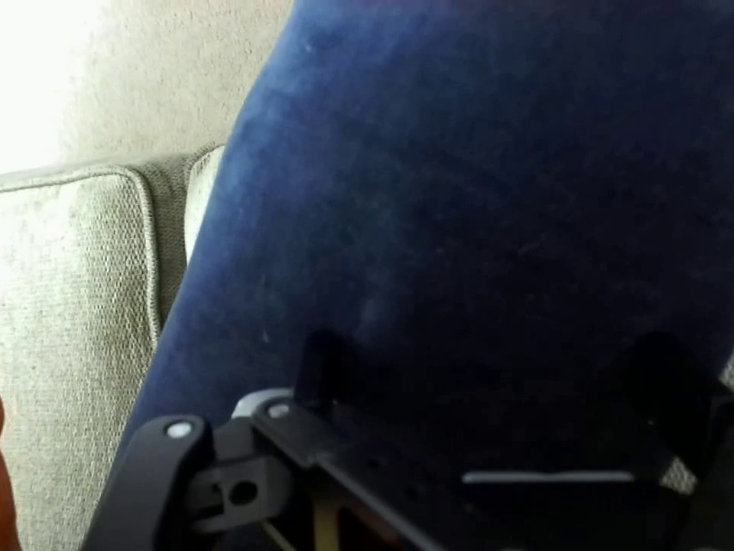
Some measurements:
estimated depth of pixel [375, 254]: 15 cm
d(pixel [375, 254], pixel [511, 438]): 6 cm
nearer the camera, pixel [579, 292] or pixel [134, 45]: pixel [579, 292]
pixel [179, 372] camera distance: 17 cm
